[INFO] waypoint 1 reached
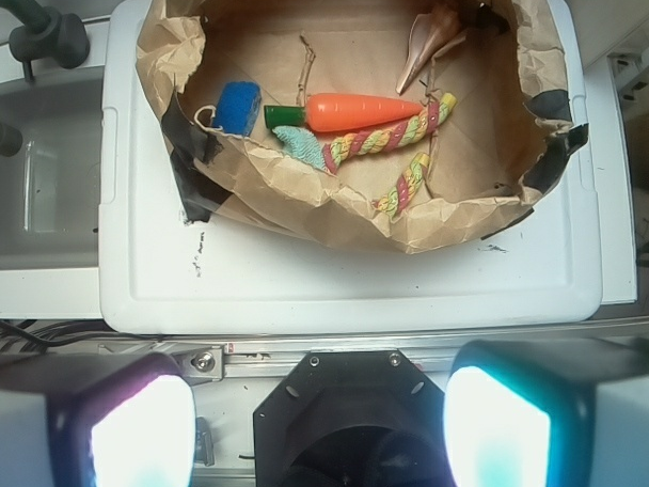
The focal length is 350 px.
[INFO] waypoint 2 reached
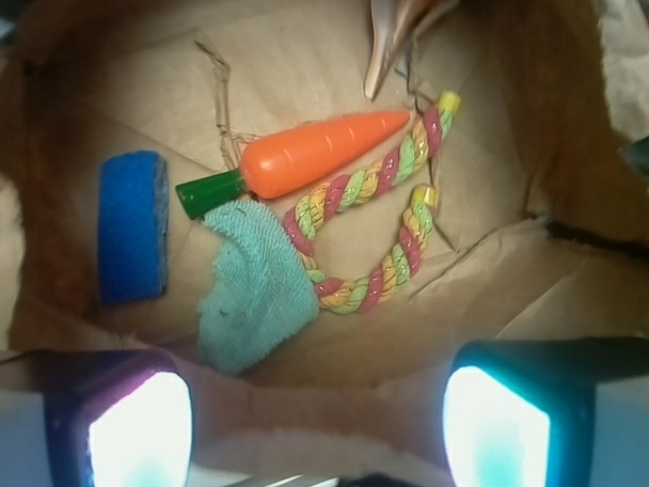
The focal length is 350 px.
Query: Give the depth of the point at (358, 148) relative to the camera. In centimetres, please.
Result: Maybe 17.9 cm.
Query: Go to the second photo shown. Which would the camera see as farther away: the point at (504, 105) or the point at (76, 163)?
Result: It would be the point at (504, 105).
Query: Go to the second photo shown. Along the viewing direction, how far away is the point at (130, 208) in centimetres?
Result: Its depth is about 15.3 cm.
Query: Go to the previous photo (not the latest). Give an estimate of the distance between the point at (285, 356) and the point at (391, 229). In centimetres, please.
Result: I'd say 14.3 cm.
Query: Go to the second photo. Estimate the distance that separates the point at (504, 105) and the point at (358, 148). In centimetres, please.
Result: Roughly 8.9 cm.
